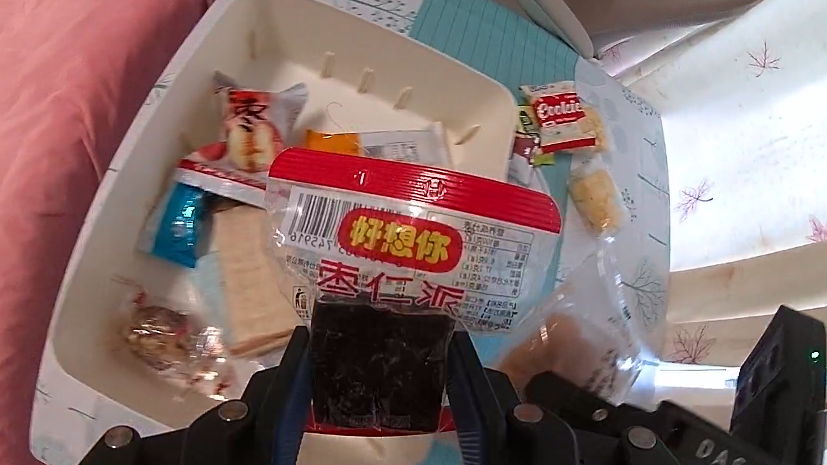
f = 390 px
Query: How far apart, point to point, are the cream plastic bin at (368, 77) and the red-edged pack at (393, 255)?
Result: 11.0 inches
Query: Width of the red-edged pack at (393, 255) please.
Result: 2.8 inches
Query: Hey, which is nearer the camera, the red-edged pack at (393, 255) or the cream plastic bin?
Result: The red-edged pack
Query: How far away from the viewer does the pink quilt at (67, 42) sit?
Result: 15.8 inches
